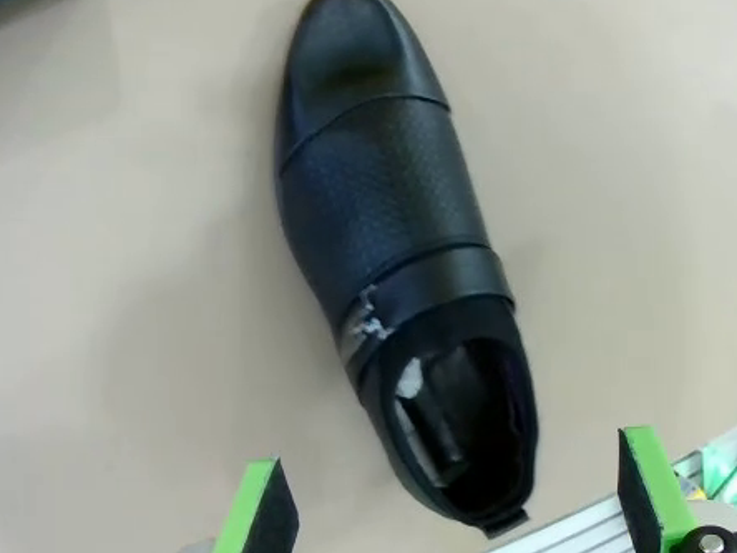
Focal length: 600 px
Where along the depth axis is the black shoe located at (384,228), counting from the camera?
About 25.7 cm
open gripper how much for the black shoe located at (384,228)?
About 8.5 cm
